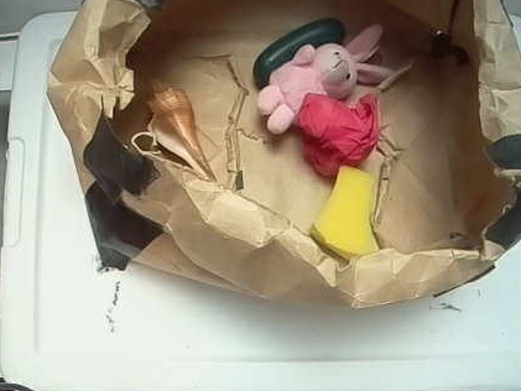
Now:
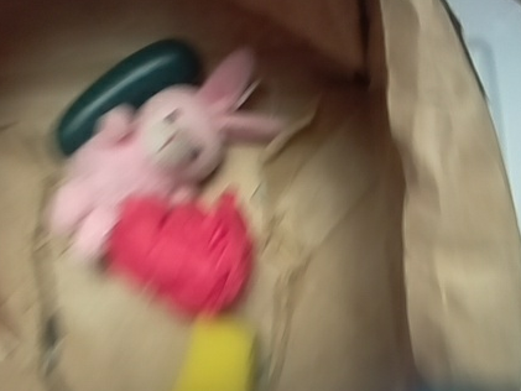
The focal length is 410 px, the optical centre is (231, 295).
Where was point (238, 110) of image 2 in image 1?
[365, 62]
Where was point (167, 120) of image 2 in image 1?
[336, 54]
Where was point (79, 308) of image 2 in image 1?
[257, 169]
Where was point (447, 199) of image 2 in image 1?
[496, 60]
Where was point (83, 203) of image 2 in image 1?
[279, 96]
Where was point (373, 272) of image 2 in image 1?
[440, 164]
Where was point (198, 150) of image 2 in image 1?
[349, 74]
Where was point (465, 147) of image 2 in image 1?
[503, 42]
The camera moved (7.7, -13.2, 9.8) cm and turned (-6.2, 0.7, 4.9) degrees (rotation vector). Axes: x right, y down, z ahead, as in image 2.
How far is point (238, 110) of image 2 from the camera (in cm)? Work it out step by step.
In image 1: (365, 62)
Lens distortion: too large to triangulate
Depth ≈ 18.0 cm
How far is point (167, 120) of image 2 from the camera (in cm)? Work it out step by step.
In image 1: (336, 54)
Lens distortion: too large to triangulate
Depth ≈ 15.8 cm
